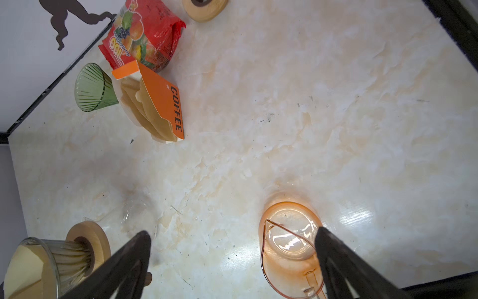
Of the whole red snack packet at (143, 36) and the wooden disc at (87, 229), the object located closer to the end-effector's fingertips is the wooden disc.
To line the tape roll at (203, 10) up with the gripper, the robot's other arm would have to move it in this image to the right.
